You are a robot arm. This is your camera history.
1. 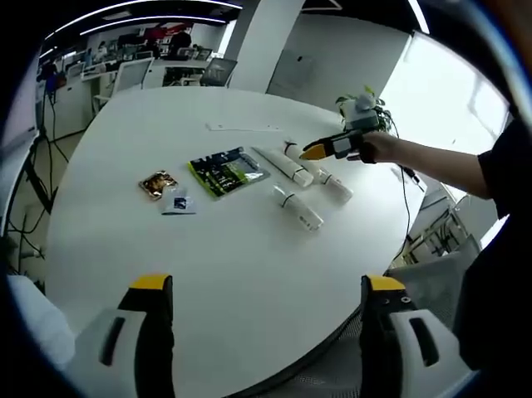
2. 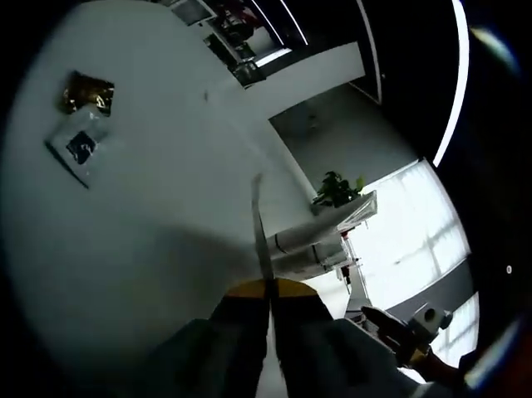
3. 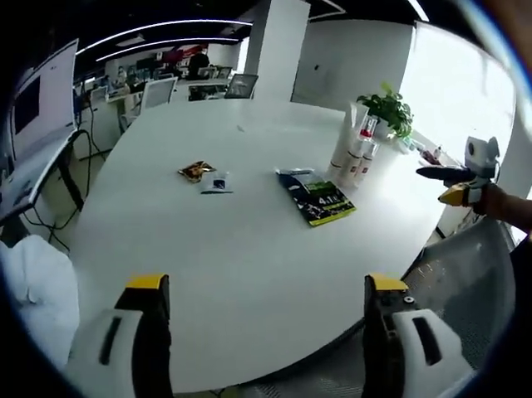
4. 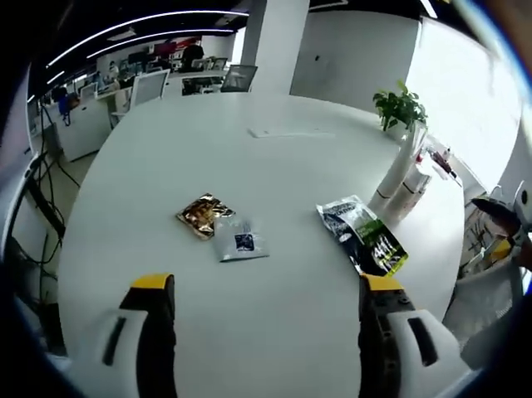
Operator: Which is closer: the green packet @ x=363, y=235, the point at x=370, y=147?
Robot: green packet @ x=363, y=235
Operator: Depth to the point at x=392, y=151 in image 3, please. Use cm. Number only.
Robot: 73.0
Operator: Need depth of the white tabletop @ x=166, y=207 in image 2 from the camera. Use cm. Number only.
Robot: 14.0
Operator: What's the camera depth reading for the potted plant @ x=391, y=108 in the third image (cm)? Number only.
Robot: 73.6
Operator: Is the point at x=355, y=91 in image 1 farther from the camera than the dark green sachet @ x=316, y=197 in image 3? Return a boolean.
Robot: true
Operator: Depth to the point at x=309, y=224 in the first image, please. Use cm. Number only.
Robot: 31.9
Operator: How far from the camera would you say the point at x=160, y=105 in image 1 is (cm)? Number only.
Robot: 51.6
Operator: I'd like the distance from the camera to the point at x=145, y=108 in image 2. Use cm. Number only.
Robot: 14.7
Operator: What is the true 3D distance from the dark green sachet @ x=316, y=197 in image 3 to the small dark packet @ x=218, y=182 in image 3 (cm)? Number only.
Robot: 18.7
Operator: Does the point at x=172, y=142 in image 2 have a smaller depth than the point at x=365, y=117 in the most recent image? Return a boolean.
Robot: true
